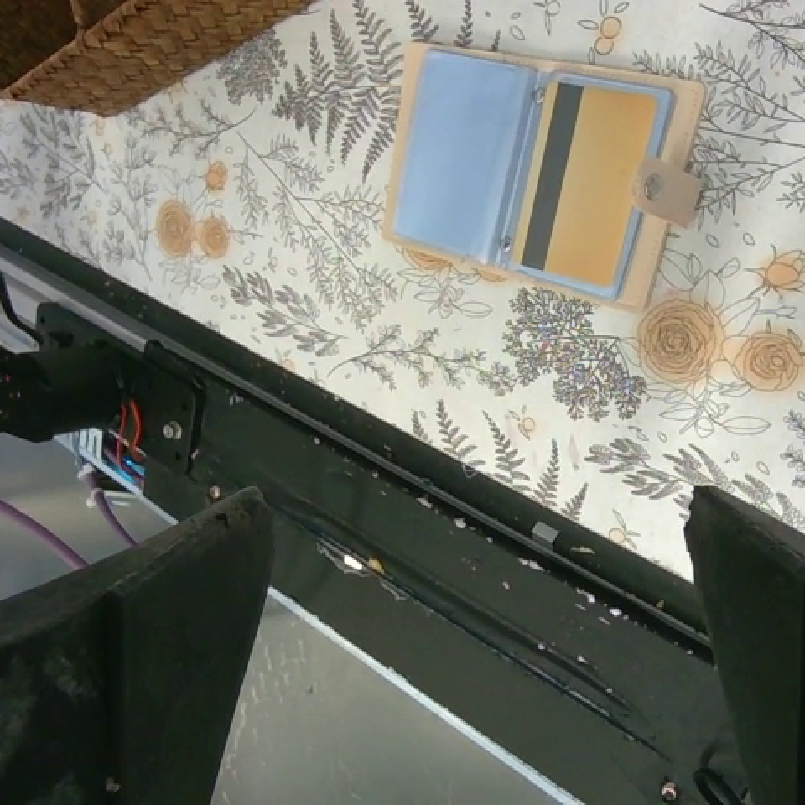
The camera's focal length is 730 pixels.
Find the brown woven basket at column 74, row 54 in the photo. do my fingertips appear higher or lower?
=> Lower
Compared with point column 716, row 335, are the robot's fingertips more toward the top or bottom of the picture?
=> Bottom
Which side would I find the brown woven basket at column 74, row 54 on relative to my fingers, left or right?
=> Left
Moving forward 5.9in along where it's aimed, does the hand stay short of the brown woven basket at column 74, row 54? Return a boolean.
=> True
